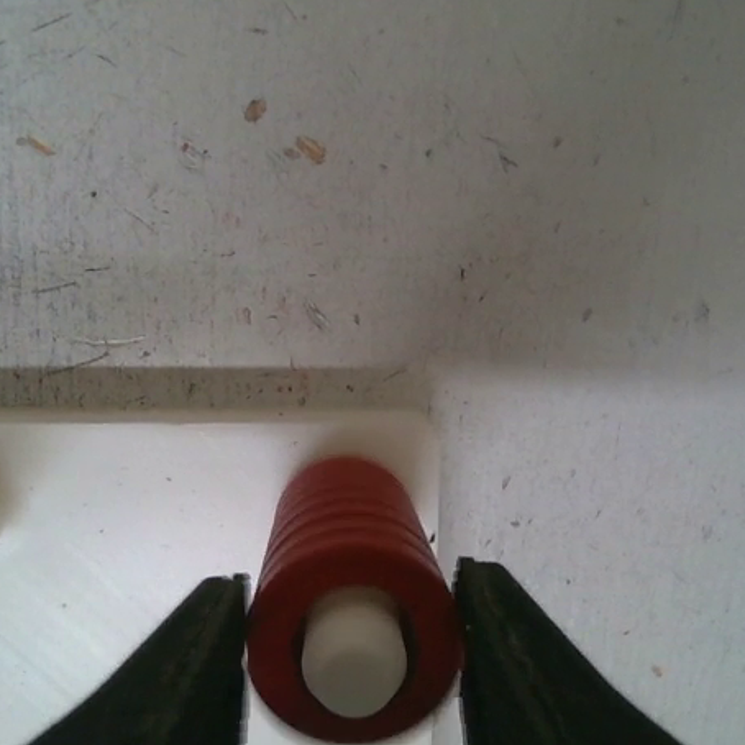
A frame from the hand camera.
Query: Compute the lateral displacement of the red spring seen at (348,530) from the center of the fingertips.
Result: right by 1 mm
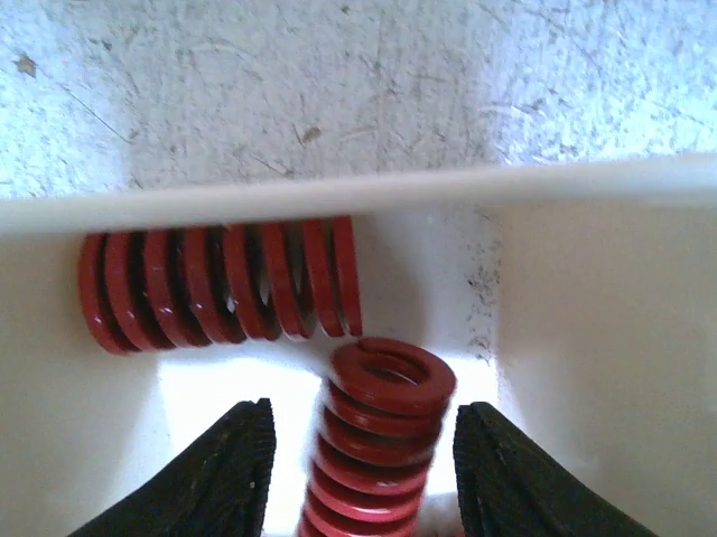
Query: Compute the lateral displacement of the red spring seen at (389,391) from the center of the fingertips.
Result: right by 4 mm
